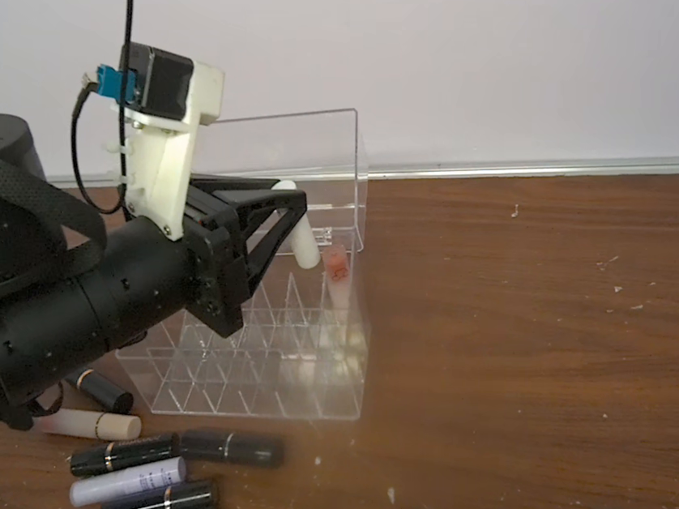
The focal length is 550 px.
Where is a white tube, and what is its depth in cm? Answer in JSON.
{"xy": [155, 476], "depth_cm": 39.9}
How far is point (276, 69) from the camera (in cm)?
60.9
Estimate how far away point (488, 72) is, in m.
0.559
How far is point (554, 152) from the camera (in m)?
0.595
